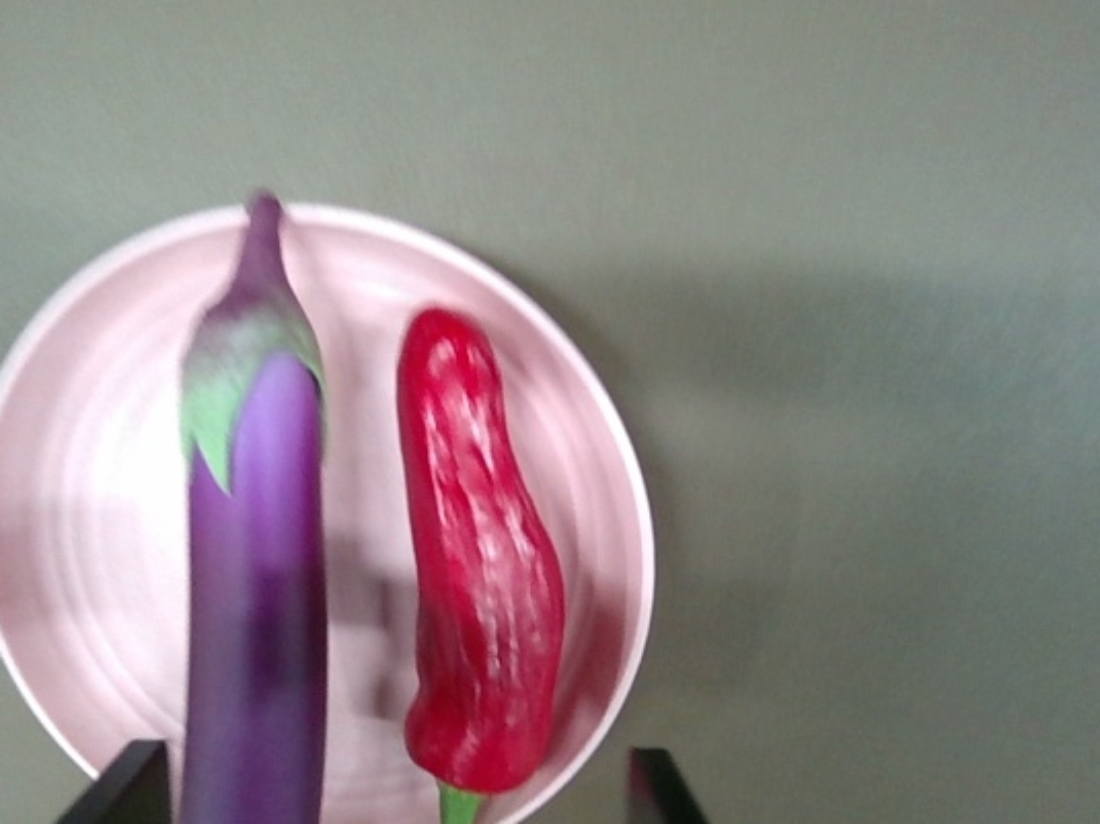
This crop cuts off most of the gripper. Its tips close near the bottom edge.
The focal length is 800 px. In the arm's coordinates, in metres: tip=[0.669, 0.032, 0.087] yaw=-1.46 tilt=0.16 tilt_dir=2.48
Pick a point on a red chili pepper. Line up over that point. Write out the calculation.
Red chili pepper: pixel (478, 730)
Where the gripper would land: (434, 682)
Error right in the picture ≈ 0.012 m
Error up in the picture ≈ -0.011 m
Picture right, in the arm's axes = (cos(yaw), sin(yaw)) = (cos(-1.46), sin(-1.46)) = (0.111, -0.994)
Picture up, in the arm's axes = (-sin(yaw), cos(yaw)) = (0.994, 0.111)
Move = error right * picture right + error up * picture up = 0.012 * (0.111, -0.994) + (-0.011) * (0.994, 0.111) = (-0.010, -0.013) m
Goal = tip + move = (0.669, 0.032) + (-0.010, -0.013) = (0.659, 0.019) m
Distance to move = sqrt((-0.010)^2 + (-0.013)^2) = 0.016 m
Lined up already (within 0.02 m)? 0.016 < 0.02, so yes
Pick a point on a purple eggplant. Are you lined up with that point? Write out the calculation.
Purple eggplant: pixel (253, 736)
Where the gripper would land: (434, 682)
Error right in the picture ≈ -0.044 m
Error up in the picture ≈ -0.007 m
Picture right, in the arm's axes = (cos(yaw), sin(yaw)) = (cos(-1.46), sin(-1.46)) = (0.111, -0.994)
Picture up, in the arm's axes = (-sin(yaw), cos(yaw)) = (0.994, 0.111)
Move = error right * picture right + error up * picture up = -0.044 * (0.111, -0.994) + (-0.007) * (0.994, 0.111) = (-0.012, 0.043) m
Goal = tip + move = (0.669, 0.032) + (-0.012, 0.043) = (0.657, 0.075) m
Distance to move = sqrt((-0.012)^2 + 0.043^2) = 0.045 m
Lined up (within 0.02 m)? 0.045 >= 0.02, so no
